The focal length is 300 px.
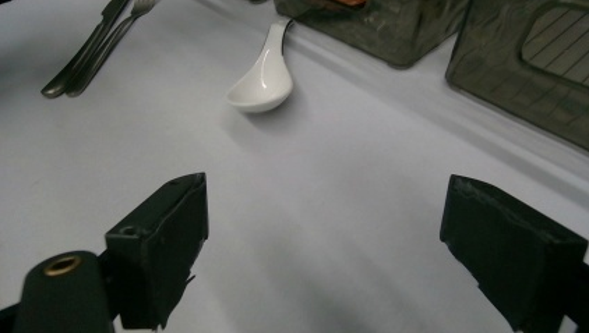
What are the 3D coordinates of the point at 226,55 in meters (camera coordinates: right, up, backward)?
(-0.057, 0.094, -0.253)

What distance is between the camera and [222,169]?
0.18 metres

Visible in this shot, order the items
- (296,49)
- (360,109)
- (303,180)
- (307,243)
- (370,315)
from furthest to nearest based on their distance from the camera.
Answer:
1. (296,49)
2. (360,109)
3. (303,180)
4. (307,243)
5. (370,315)

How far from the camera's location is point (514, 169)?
0.15 m

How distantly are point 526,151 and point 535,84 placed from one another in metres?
0.03

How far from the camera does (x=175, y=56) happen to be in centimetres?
26.5

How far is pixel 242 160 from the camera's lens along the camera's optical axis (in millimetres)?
180

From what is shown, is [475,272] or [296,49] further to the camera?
[296,49]

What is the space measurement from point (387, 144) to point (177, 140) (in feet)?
0.43

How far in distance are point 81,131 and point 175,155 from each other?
88 millimetres

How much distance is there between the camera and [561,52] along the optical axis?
5.27 inches

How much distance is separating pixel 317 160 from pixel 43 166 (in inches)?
7.34

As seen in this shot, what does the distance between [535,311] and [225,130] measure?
174mm

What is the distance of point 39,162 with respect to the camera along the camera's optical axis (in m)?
0.21

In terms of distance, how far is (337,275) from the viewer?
0.434 feet

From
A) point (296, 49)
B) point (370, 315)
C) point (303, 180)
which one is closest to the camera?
point (370, 315)

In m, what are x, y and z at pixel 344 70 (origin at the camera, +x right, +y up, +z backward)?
(0.036, 0.069, -0.217)

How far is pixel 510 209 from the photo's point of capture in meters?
0.07

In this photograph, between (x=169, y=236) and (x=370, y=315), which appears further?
(x=370, y=315)

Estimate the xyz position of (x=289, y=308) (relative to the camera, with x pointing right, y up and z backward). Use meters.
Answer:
(-0.002, -0.060, -0.127)

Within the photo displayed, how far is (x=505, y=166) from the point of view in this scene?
0.496ft

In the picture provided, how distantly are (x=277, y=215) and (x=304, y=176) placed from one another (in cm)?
2.7

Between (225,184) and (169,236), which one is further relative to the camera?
(225,184)
